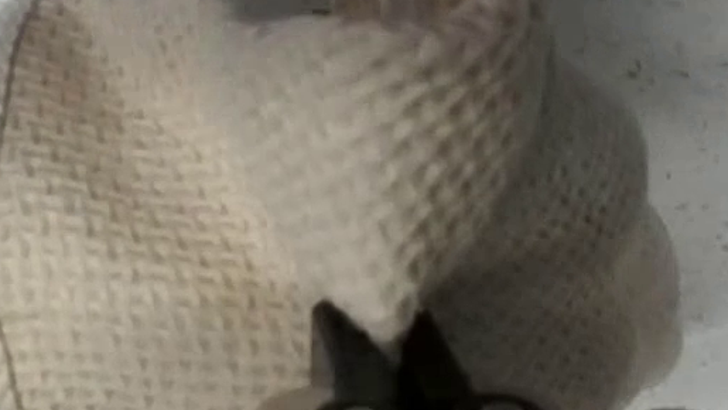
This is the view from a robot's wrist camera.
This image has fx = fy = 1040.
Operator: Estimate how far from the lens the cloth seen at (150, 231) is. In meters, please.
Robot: 0.179 meters.
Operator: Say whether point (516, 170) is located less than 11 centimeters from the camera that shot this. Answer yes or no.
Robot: No.
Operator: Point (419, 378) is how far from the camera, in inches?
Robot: 5.7 inches.
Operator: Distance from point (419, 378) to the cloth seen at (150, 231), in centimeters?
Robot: 5.9 centimeters.
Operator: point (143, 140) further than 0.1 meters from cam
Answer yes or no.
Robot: Yes.
